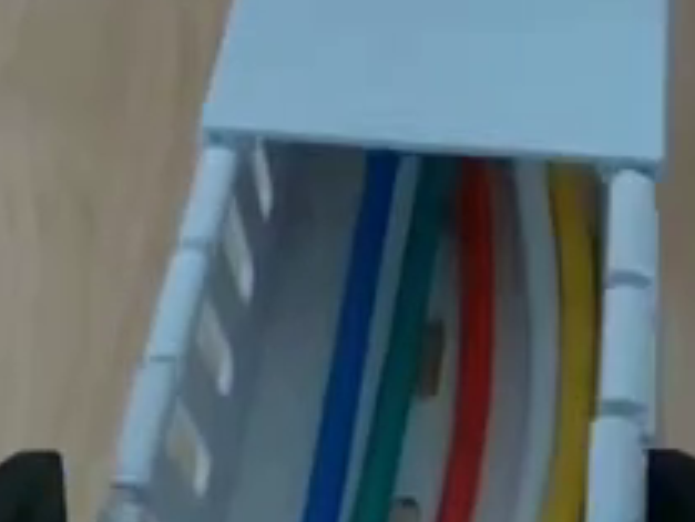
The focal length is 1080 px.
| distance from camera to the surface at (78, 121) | 18.9 centimeters |
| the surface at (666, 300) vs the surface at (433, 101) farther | The surface at (666, 300) |
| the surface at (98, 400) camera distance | 15.9 centimeters |
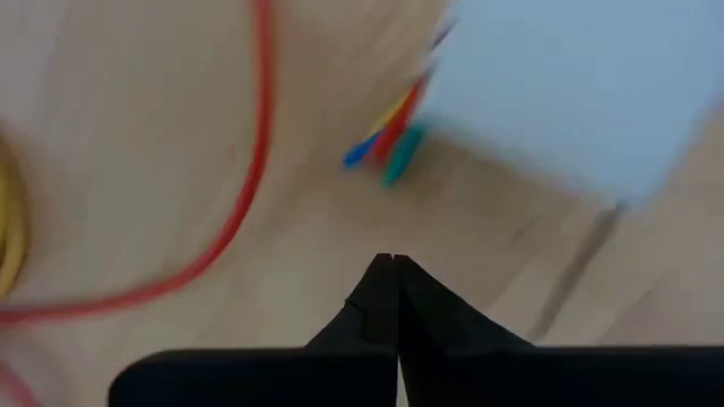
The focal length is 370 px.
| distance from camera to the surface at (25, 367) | 15.2 centimeters |
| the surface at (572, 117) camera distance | 12.0 centimeters |
